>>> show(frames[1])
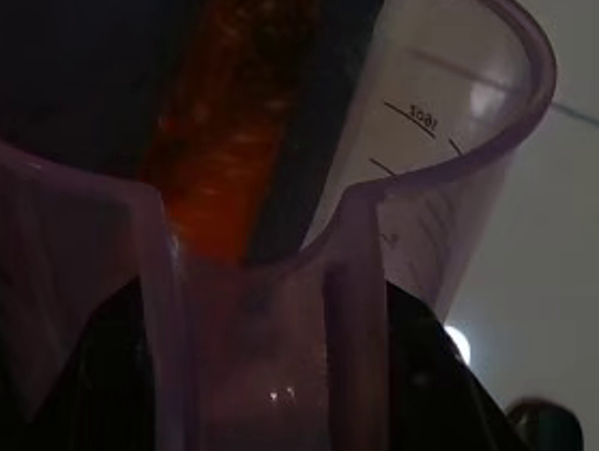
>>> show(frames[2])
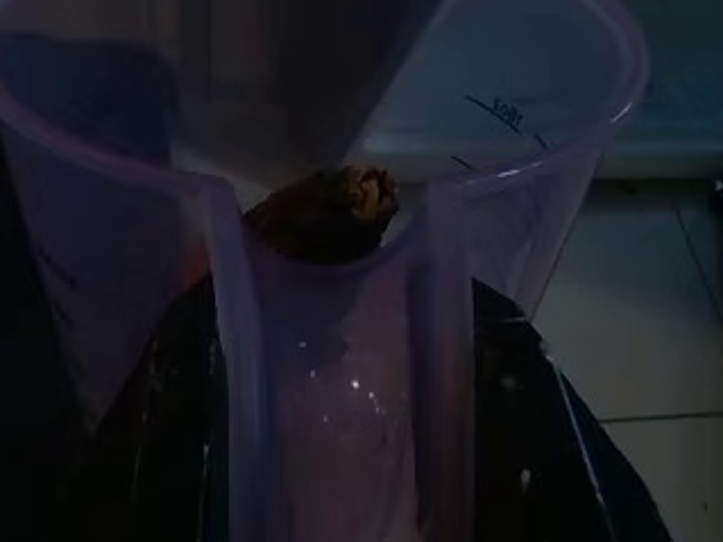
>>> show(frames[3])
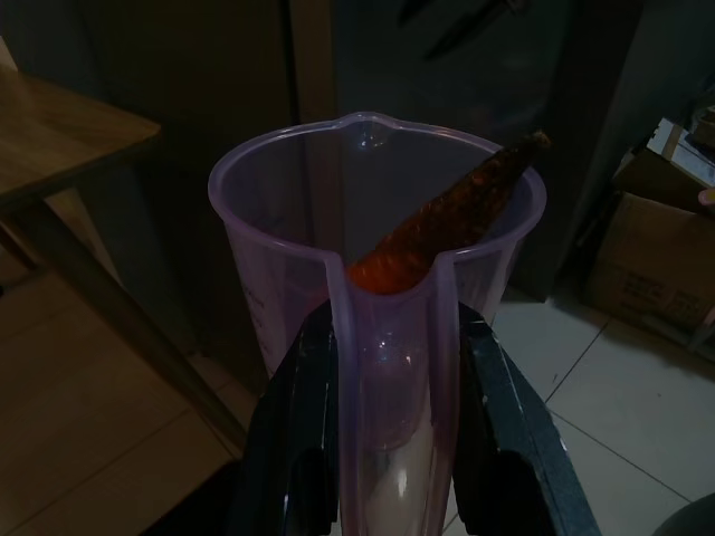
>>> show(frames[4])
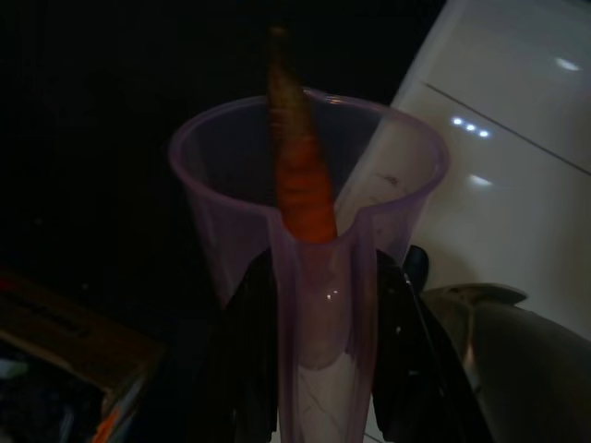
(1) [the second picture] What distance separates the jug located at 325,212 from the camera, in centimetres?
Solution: The depth is 9.6 centimeters.
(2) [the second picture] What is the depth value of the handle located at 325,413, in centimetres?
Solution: Approximately 8.9 centimeters.
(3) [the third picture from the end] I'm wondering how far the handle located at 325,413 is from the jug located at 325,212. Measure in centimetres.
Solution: About 2.1 centimeters.
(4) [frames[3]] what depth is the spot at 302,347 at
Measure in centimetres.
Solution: Maybe 7.9 centimeters.
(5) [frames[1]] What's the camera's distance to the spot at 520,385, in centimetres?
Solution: Looks like 72.1 centimeters.
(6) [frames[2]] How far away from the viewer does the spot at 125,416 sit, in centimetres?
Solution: About 7.9 centimeters.
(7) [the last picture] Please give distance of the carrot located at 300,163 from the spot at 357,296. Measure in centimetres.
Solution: Around 4.1 centimeters, point to point.
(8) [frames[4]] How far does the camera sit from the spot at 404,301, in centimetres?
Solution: I'd say 7.5 centimeters.
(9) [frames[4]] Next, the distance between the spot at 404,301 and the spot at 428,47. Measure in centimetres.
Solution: ~63.0 centimeters
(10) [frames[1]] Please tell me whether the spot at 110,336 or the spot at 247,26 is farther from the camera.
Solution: The spot at 247,26 lies farther out.
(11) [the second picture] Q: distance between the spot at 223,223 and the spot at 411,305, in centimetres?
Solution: It's about 2.1 centimeters.
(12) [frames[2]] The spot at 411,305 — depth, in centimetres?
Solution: The depth is 9.2 centimeters.
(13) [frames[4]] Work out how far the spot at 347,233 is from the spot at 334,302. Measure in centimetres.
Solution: That's roughly 1.6 centimeters.
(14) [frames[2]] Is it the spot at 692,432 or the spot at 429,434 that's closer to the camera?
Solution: Closer: the spot at 429,434
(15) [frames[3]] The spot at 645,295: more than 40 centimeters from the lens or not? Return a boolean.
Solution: True
